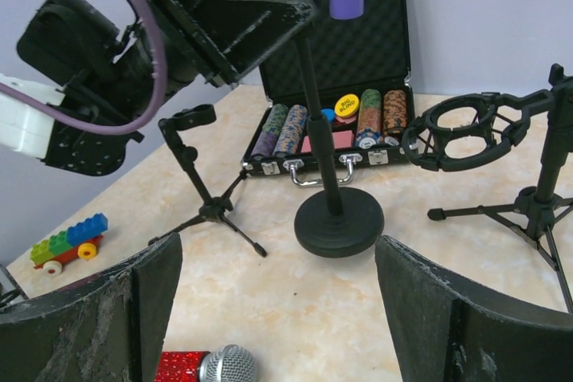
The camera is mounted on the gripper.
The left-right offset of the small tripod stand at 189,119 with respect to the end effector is 4.9 inches left.
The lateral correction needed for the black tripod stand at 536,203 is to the right.
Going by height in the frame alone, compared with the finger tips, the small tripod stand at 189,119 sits higher.
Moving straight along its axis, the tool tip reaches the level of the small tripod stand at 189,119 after 11.3 inches.
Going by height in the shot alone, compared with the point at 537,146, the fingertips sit lower.
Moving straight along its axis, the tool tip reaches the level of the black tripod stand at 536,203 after 5.1 inches.
